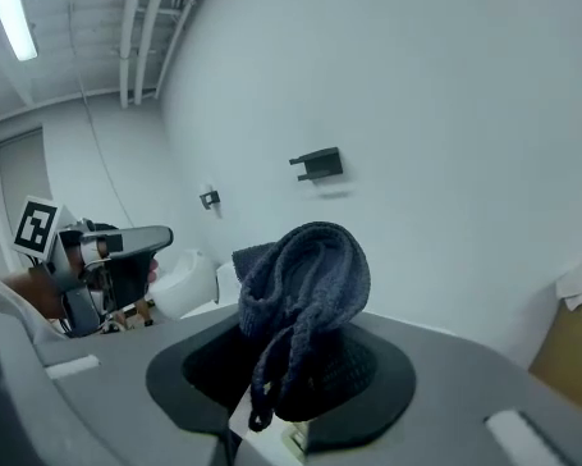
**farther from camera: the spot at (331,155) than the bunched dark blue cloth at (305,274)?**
yes

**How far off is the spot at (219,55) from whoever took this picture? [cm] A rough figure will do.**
It's 84 cm away.

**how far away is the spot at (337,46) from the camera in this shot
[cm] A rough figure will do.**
It's about 46 cm away.

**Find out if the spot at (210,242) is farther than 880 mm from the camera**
yes

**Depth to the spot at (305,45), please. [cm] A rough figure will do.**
Maybe 52 cm.

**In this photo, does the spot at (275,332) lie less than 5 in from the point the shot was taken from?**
yes

